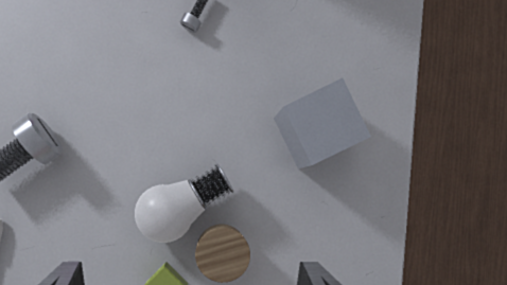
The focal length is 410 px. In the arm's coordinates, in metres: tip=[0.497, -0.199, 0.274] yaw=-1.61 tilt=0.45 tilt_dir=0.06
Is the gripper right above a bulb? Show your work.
Bulb: pixel (177, 205)
Going straight down, the gripper lands at: (203, 224)
Gap right in the image ≈ -0.018 m
Gap up in the image ≈ 0.016 m
Image right, in the arm's axes = (cos(yaw), sin(yaw)) = (cos(-1.61), sin(-1.61)) = (-0.039, -0.999)
Image up, in the arm's axes = (-sin(yaw), cos(yaw)) = (0.999, -0.039)
Move = gap right × image right + gap up × image up = -0.018 × (-0.039, -0.999) + 0.016 × (0.999, -0.039) = (0.017, 0.017) m
Goal = tip + move = (0.497, -0.199) + (0.017, 0.017) = (0.514, -0.182) m
Length of the move = √(0.017² + 0.017²) = 0.024 m
Lined up (within 0.02 m)? 0.024 ≥ 0.02, so no
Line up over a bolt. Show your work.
Bolt: pixel (21, 150)
Going straight down, the gripper lands at: (203, 224)
Gap right in the image ≈ -0.135 m
Gap up in the image ≈ 0.055 m
Image right, in the arm's axes = (cos(yaw), sin(yaw)) = (cos(-1.61), sin(-1.61)) = (-0.039, -0.999)
Image up, in the arm's axes = (-sin(yaw), cos(yaw)) = (0.999, -0.039)
Move = gap right × image right + gap up × image up = -0.135 × (-0.039, -0.999) + 0.055 × (0.999, -0.039) = (0.060, 0.133) m
Goal = tip + move = (0.497, -0.199) + (0.060, 0.133) = (0.557, -0.066) m
Length of the move = √(0.060² + 0.133²) = 0.146 m
Lined up before moving (within 0.02 m)? 0.146 ≥ 0.02, so no
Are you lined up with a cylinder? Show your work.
Cylinder: pixel (222, 253)
Going straight down, the gripper lands at: (203, 224)
Gap right in the image ≈ 0.015 m
Gap up in the image ≈ -0.019 m
Image right, in the arm's axes = (cos(yaw), sin(yaw)) = (cos(-1.61), sin(-1.61)) = (-0.039, -0.999)
Image up, in the arm's axes = (-sin(yaw), cos(yaw)) = (0.999, -0.039)
Move = gap right × image right + gap up × image up = 0.015 × (-0.039, -0.999) + (-0.019) × (0.999, -0.039) = (-0.020, -0.014) m
Goal = tip + move = (0.497, -0.199) + (-0.020, -0.014) = (0.477, -0.213) m
Length of the move = √((-0.020)² + (-0.014)²) = 0.024 m
Lined up (within 0.02 m)? 0.024 ≥ 0.02, so no
